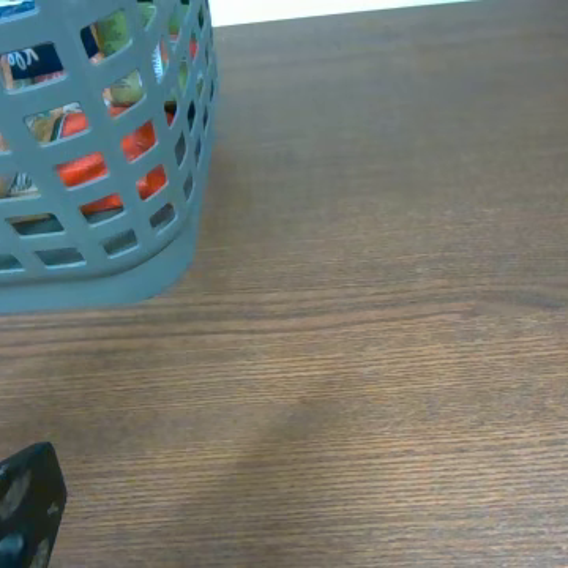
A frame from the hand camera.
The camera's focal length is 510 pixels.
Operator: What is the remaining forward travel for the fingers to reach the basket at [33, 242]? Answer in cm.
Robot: 15.5cm
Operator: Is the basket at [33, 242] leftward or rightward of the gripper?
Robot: left
